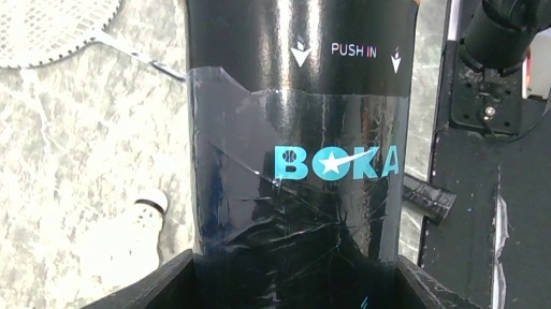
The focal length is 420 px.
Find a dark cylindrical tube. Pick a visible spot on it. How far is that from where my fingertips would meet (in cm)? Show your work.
Where the fingertips would meet: pixel (298, 263), depth ~ 14.9 cm
Dark cylindrical tube: pixel (301, 52), depth ~ 9.1 cm
Ahead = object depth - fingertip depth = 9.1 - 14.9 = -5.8 cm
Right of the fingertips ~ 0.3 cm
Down from the fingertips ~ -5.3 cm
Straight-line distance = sqrt(ahead**2 + right**2 + down**2) = sqrt((-5.8)**2 + 0.3**2 + (-5.3)**2) = 7.9 cm
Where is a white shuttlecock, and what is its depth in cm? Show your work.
Pixel: (117, 250)
Edge pixels: (85, 275), (163, 221)
Size in pixels = sqrt((163 - 85)**2 + (275 - 221)**2) = 95 px
Actual size ~ 8.2 cm
Distance from the camera = focal length * actual size / size in pixels = 420 * 8.2 / 95 = 36.3 cm
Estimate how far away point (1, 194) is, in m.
0.385
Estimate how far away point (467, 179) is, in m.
0.392
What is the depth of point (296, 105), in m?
0.094
